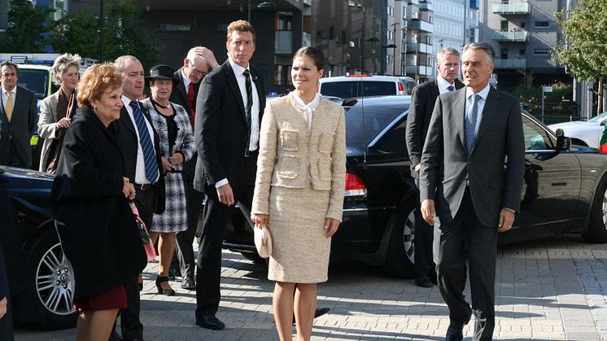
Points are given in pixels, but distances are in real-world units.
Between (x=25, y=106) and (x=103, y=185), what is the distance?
250 inches

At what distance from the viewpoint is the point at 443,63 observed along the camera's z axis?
29.1ft

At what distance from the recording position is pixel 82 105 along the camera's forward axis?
5.73 metres

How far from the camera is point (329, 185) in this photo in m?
5.91

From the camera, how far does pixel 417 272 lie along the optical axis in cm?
909

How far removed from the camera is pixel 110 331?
5.57 metres

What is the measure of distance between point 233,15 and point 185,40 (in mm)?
3547

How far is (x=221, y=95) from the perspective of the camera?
23.3 feet

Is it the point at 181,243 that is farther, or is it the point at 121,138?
the point at 181,243

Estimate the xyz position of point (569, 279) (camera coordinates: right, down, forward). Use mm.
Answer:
(2437, 1000, 9406)

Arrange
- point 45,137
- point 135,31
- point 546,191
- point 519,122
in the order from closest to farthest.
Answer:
point 519,122 < point 45,137 < point 546,191 < point 135,31

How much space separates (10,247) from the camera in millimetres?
4121

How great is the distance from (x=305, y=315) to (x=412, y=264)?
3499mm

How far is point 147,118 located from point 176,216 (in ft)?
3.98

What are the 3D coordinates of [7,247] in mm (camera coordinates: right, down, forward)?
(-1185, 310, 4109)

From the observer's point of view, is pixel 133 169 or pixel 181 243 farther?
pixel 181 243

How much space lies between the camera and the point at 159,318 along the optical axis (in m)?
7.55

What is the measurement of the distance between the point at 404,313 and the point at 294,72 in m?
2.69

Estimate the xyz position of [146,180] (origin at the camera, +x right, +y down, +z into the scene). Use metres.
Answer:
(-1.11, 0.07, 7.28)

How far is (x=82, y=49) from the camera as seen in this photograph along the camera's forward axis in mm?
42594

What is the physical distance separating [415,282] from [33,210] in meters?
3.69

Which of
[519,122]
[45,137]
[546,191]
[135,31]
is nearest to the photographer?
[519,122]

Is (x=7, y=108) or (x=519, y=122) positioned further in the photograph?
(x=7, y=108)
